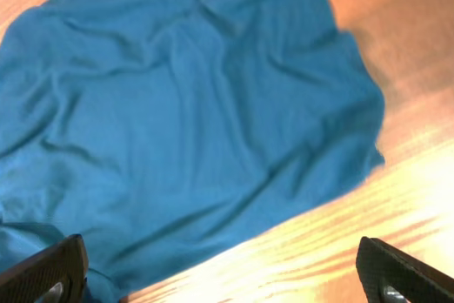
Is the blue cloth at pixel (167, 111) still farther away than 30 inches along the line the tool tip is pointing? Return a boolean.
False
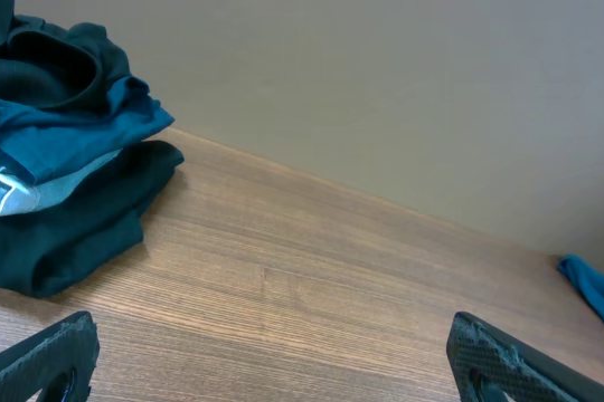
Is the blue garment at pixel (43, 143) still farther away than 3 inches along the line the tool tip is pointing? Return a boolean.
True
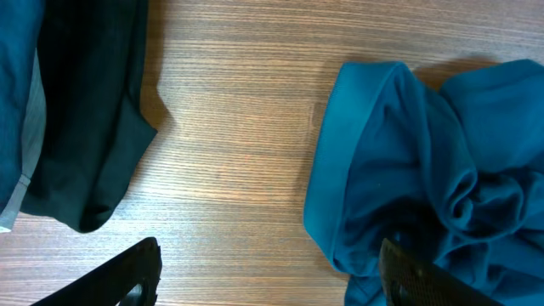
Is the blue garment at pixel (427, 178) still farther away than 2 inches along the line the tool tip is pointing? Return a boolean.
True
